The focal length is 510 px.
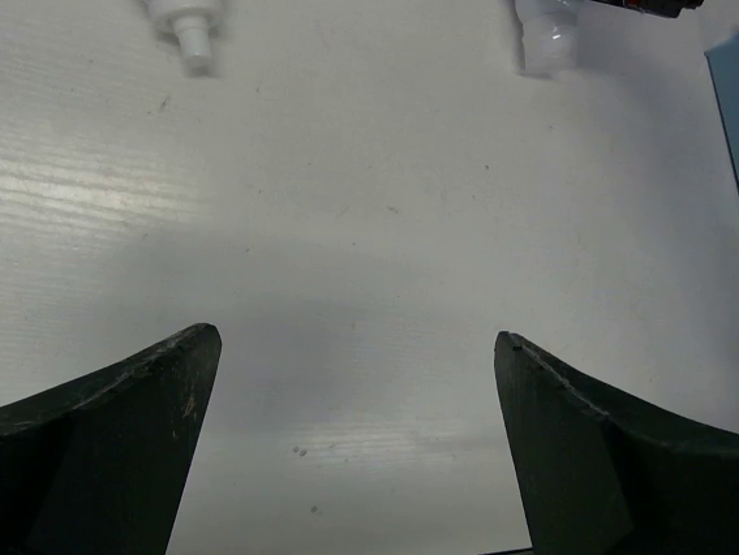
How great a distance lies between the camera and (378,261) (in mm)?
324

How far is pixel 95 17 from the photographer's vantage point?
25.2 cm

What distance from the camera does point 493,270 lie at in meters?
0.360

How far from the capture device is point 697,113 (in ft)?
1.424

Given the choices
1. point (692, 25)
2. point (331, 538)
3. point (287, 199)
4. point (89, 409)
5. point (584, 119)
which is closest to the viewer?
point (89, 409)

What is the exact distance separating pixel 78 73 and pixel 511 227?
0.906ft

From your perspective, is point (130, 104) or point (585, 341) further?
point (585, 341)

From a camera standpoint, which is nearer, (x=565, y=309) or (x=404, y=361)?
(x=404, y=361)

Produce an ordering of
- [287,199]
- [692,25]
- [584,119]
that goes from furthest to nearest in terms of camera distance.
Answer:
1. [692,25]
2. [584,119]
3. [287,199]

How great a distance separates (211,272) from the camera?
28.3cm

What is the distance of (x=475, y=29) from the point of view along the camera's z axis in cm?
33.9

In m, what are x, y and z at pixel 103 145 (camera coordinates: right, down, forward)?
(-0.134, -0.067, 0.258)

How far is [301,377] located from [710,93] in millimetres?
424

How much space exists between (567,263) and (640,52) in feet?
0.591

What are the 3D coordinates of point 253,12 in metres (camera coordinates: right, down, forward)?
(-0.064, -0.146, 0.282)

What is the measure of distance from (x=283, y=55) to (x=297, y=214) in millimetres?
90

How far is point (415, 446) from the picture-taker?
34.5 centimetres

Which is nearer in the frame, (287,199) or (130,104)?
(130,104)

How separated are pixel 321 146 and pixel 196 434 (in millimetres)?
206

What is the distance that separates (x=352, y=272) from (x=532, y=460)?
215 mm

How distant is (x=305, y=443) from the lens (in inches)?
12.34

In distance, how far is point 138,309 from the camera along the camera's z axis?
27.0cm

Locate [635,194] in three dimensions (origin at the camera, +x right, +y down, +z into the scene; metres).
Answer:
(0.216, -0.067, 0.411)
